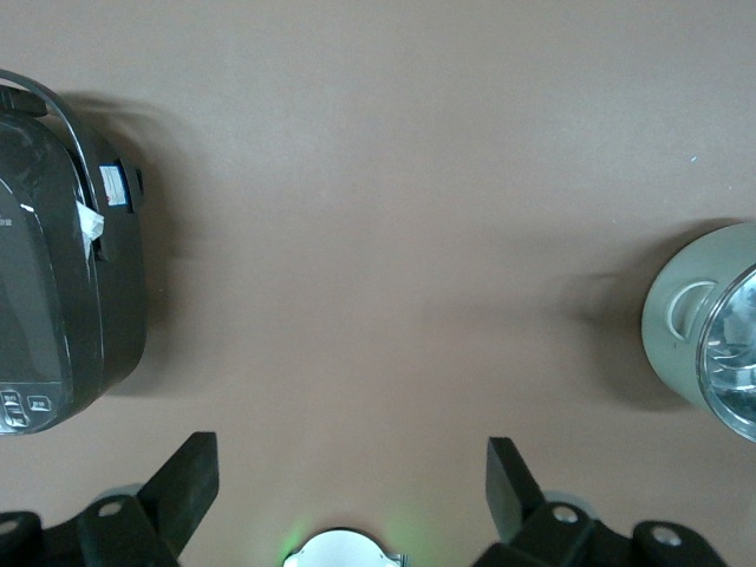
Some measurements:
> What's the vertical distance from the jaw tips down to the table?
46.5 centimeters.
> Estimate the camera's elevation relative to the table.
61.1 centimeters.
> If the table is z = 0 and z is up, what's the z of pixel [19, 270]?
18.5 centimeters.
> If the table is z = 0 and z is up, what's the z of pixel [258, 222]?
0.0 centimeters.
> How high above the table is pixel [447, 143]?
0.0 centimeters.
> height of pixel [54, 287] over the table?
18.1 centimeters.
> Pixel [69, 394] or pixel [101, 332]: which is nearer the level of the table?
Pixel [101, 332].
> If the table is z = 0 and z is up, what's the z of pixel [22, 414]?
18.1 centimeters.
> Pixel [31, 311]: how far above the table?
18.4 centimeters.
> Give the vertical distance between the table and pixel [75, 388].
17.2 centimeters.
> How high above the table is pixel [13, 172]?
17.0 centimeters.
